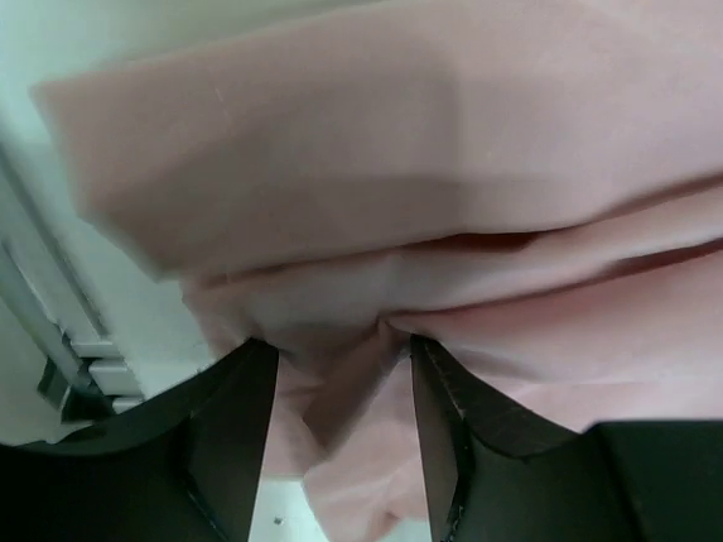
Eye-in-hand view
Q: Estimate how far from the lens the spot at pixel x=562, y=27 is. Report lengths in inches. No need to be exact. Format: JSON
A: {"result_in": 3}
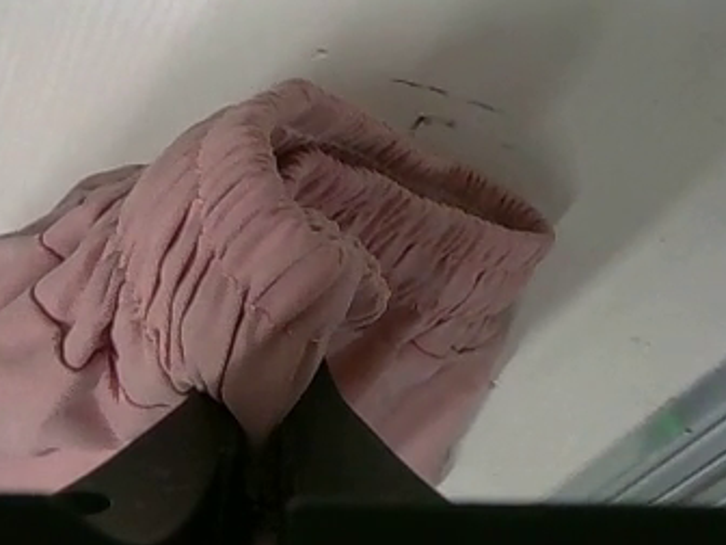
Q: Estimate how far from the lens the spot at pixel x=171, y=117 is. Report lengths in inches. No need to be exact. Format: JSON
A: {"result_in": 11}
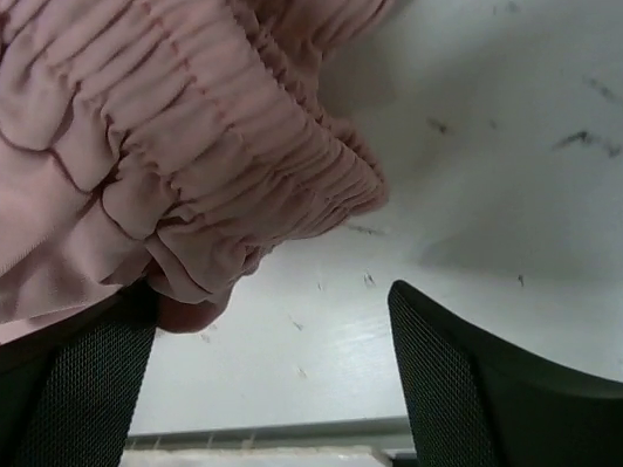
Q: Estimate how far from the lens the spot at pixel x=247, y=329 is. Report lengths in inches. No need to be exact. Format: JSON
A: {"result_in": 9}
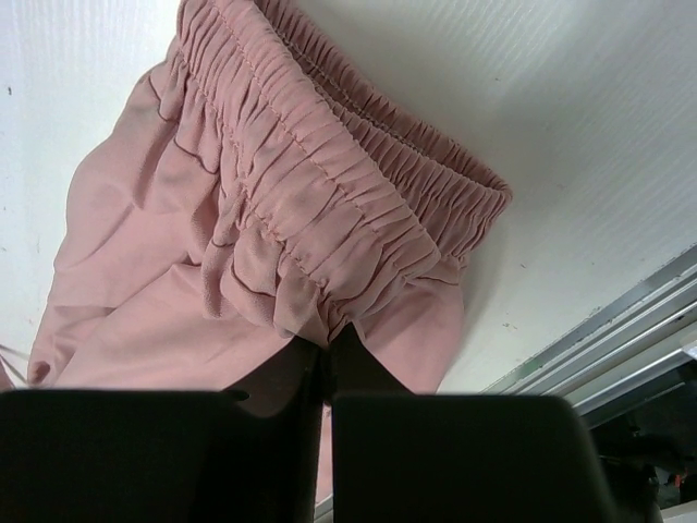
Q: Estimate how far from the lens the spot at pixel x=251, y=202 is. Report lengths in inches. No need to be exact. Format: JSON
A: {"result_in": 5}
